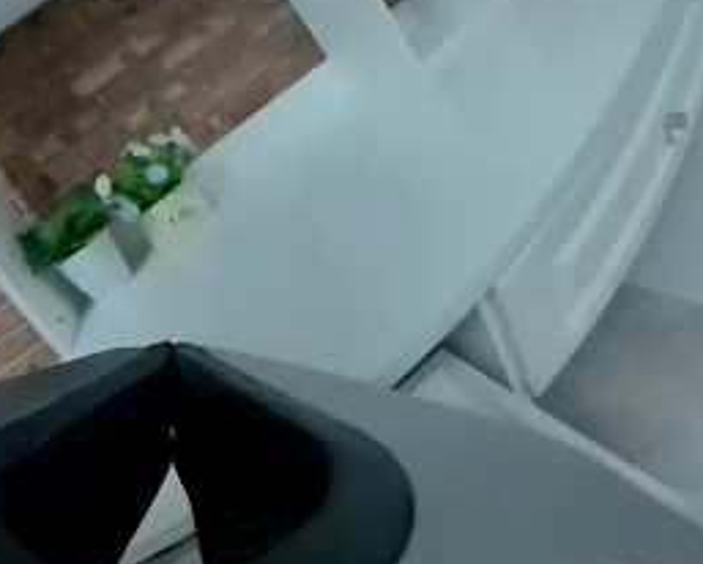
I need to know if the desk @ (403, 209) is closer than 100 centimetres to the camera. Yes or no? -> Yes
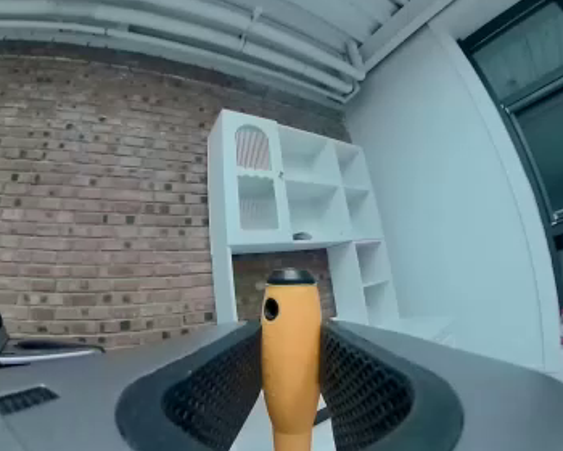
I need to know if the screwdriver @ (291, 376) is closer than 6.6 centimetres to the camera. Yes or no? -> No
